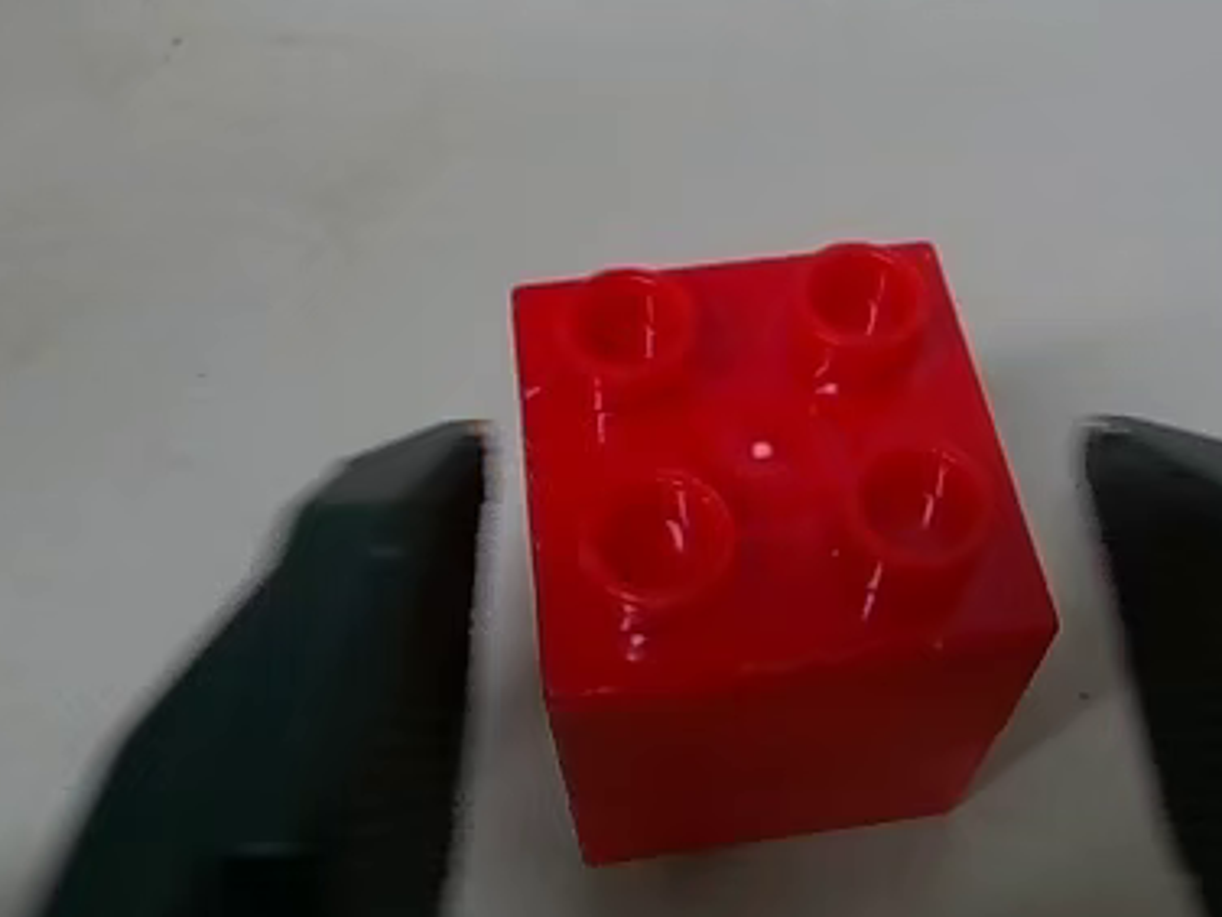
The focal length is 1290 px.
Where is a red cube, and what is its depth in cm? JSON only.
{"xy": [794, 599], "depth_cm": 8.5}
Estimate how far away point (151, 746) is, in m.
0.065
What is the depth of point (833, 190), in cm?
14.5
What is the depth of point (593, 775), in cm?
9.1
